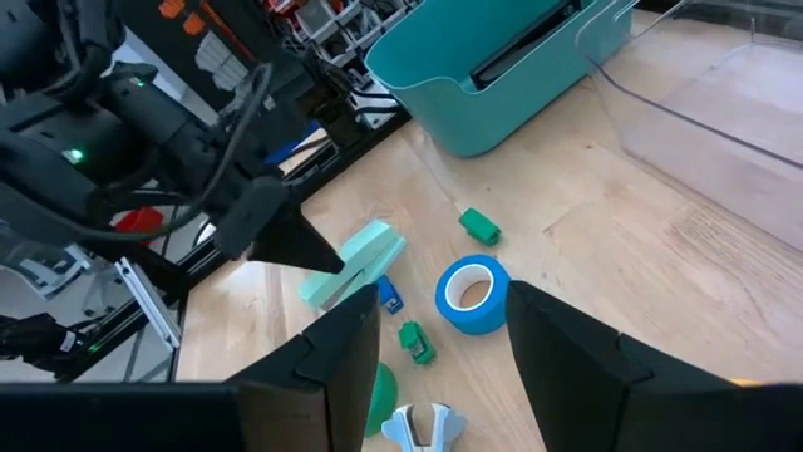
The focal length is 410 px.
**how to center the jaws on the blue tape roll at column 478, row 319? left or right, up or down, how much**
right: 4.6 cm, then down: 11.8 cm

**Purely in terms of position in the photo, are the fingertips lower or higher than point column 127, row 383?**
higher

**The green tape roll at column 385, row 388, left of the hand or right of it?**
left

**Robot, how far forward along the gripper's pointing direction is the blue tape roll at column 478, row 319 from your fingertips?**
approximately 17.1 cm

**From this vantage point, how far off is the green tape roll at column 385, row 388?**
approximately 32.5 cm

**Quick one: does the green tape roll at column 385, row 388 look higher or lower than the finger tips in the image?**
lower

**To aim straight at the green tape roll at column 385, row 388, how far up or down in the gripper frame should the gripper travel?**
down: 17.8 cm

